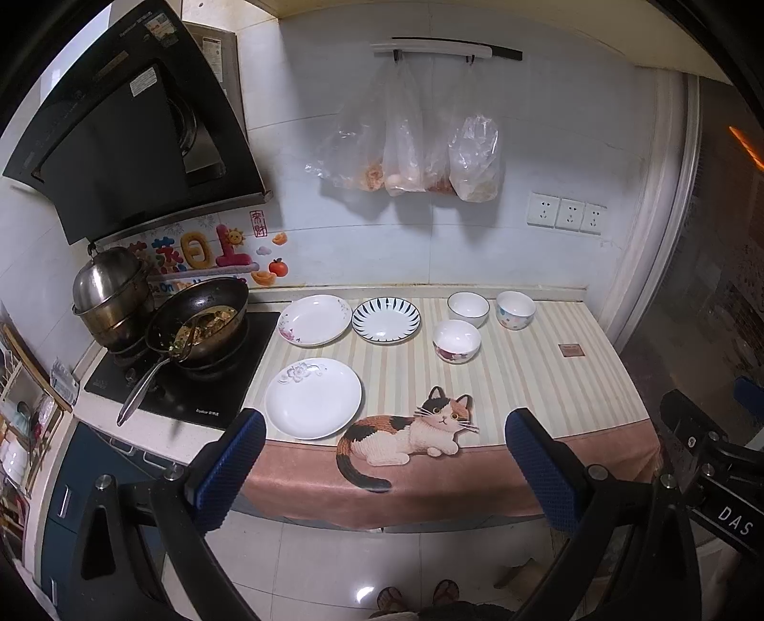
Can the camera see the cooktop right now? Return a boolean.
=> true
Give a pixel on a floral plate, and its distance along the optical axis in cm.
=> 314,319, 81.8 cm
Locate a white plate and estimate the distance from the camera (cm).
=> 313,398, 61.2 cm
